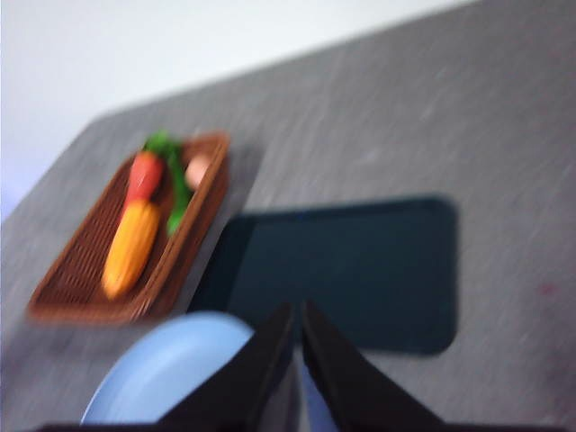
Getting the TCP in line with the plate seen at <181, 353> takes 4.4 in left and 7.8 in down.
Distance from the fingertips to the corn: 16.6 in.
The plate seen at <181, 353> has a depth from the camera of 15.7 in.
